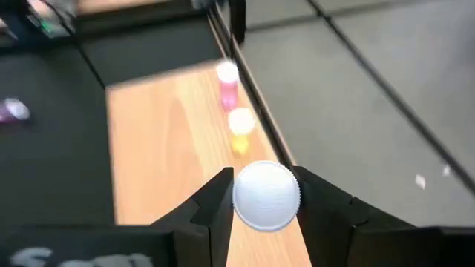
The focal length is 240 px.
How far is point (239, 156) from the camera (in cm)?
30.5
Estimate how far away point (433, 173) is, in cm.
126.8
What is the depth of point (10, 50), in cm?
46.8
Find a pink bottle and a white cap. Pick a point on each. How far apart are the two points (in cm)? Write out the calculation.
Pink bottle: at (226, 69), depth: about 30.0 cm
White cap: at (266, 191), depth: about 9.0 cm
Difference in the image plane: about 10.6 cm
Depth difference = 30.0 - 9.0 = 21.0 cm
Straight-line distance = sqrt(difference in the image plane^2 + depth difference^2) = sqrt(10.6^2 + 21.0^2) = 23.5 cm
